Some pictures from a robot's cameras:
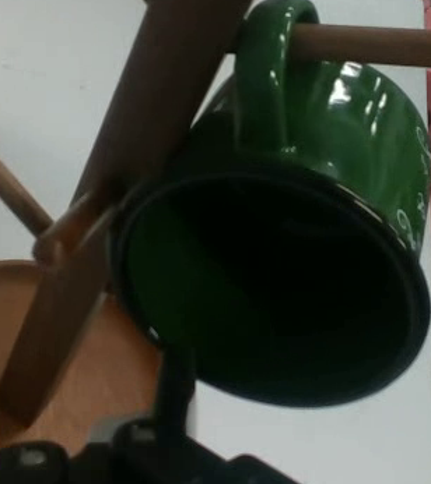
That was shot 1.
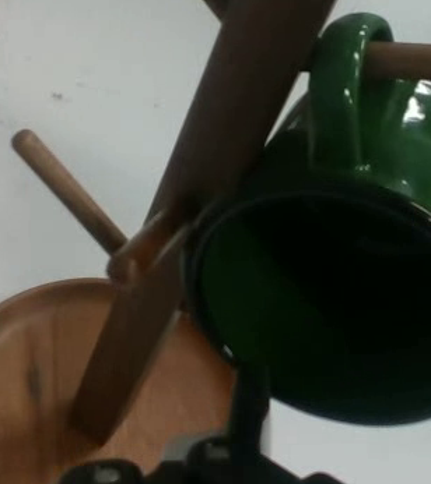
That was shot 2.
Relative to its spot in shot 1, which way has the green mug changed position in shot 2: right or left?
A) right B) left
A
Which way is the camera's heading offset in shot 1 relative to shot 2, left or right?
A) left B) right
B
